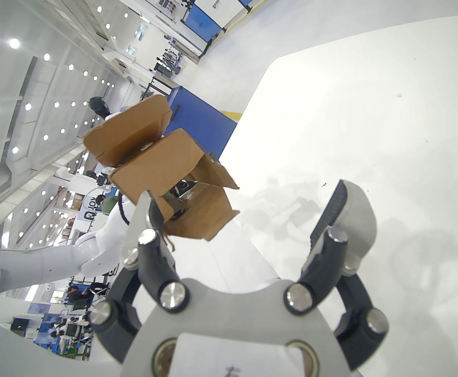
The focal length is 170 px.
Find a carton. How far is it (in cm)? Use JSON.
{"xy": [129, 143], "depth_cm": 15.4}
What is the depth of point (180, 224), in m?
0.186
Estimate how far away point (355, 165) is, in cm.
32.0
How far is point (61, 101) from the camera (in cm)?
477.8
